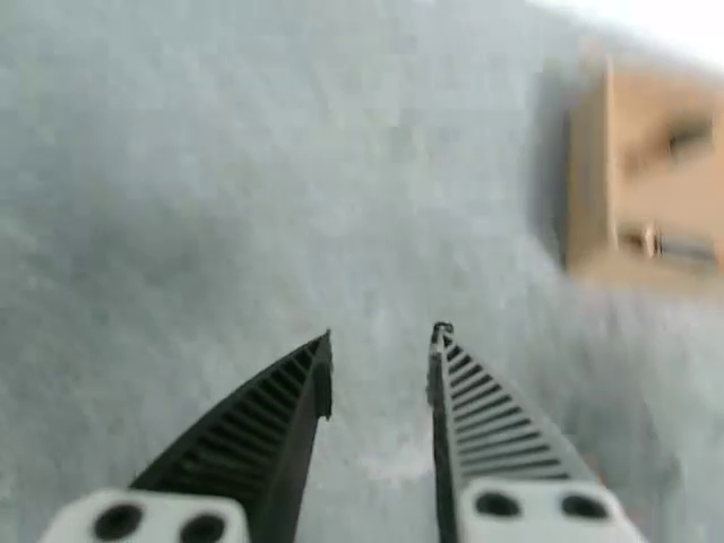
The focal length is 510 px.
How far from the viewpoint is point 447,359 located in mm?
120

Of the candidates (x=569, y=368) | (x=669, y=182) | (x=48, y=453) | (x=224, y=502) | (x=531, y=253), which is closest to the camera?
(x=224, y=502)

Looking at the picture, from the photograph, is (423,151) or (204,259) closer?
(204,259)

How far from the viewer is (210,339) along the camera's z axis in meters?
0.28

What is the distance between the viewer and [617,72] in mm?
339

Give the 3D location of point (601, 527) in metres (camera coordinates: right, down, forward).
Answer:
(0.032, 0.035, 0.070)

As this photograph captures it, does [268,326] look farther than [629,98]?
No

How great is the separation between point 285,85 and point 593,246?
0.23 meters

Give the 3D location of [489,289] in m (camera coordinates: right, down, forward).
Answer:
(0.075, 0.011, 0.302)

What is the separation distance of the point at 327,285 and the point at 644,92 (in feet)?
0.84

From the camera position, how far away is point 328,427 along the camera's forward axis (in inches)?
10.48

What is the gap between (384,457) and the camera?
0.863ft

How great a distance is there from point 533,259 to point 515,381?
7.7 centimetres

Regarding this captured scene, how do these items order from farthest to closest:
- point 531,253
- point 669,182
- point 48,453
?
point 669,182 > point 531,253 > point 48,453

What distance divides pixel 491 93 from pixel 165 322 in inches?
10.44

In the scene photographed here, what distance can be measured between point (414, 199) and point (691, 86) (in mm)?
203

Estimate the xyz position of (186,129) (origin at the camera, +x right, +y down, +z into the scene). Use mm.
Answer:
(-114, -91, 330)

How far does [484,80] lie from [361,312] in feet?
0.65

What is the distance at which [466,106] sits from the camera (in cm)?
35.6

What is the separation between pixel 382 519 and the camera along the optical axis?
0.25 metres

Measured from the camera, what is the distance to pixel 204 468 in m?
0.09

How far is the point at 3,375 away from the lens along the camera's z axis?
0.869ft
